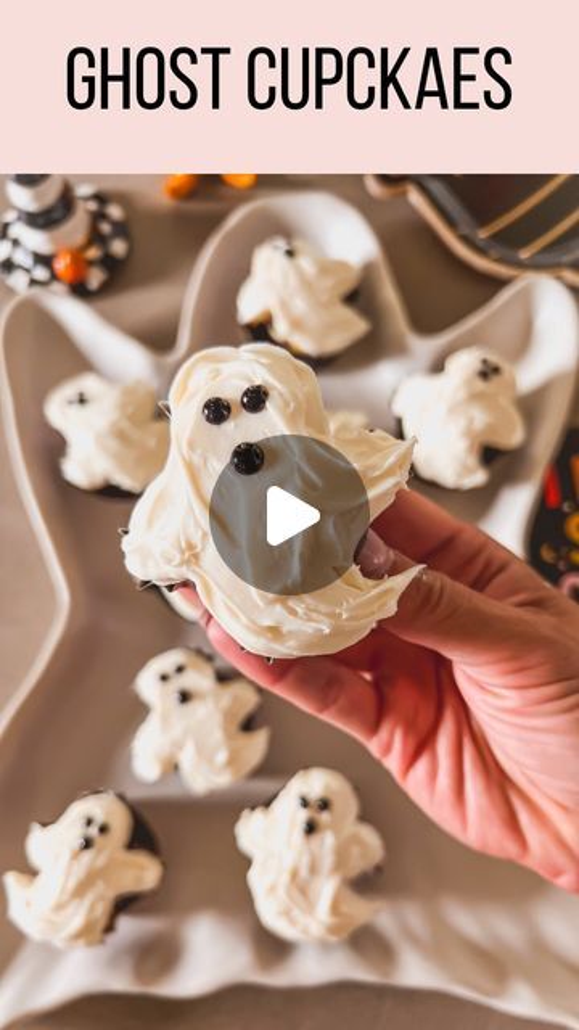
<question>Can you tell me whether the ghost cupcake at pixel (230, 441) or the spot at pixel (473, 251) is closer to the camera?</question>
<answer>The ghost cupcake at pixel (230, 441).</answer>
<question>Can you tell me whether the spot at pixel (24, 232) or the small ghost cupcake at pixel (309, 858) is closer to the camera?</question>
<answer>The small ghost cupcake at pixel (309, 858).</answer>
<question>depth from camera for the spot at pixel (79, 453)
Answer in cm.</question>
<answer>62.0cm.</answer>
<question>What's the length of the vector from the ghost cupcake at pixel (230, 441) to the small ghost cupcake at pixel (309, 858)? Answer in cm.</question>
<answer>21.7cm.</answer>
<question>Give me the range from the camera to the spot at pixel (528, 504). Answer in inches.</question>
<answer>24.4in.</answer>
